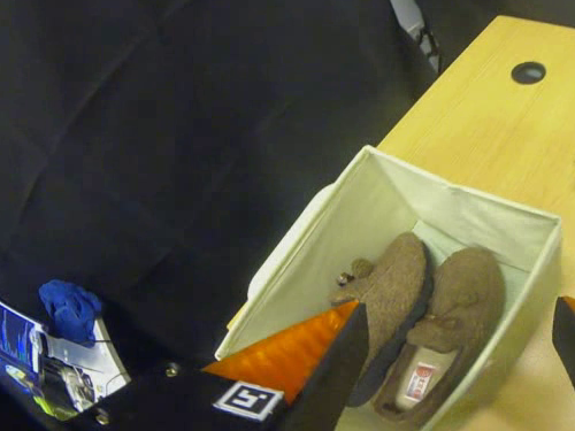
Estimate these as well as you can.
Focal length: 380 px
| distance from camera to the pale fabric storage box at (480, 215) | 28.3 centimetres |
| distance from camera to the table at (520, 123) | 43.1 centimetres |
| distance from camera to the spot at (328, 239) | 36.5 centimetres |
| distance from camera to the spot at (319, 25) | 78.4 centimetres |
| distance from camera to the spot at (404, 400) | 32.8 centimetres |
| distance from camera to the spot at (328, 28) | 79.5 centimetres |
